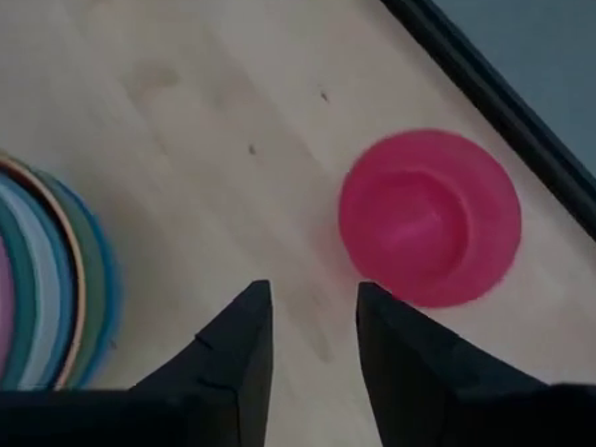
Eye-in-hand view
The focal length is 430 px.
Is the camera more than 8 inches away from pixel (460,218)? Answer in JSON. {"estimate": true}
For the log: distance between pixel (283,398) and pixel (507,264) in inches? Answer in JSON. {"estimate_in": 6.8}
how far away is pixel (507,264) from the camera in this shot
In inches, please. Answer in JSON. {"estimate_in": 11.1}
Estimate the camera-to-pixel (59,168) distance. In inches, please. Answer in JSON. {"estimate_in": 12.5}
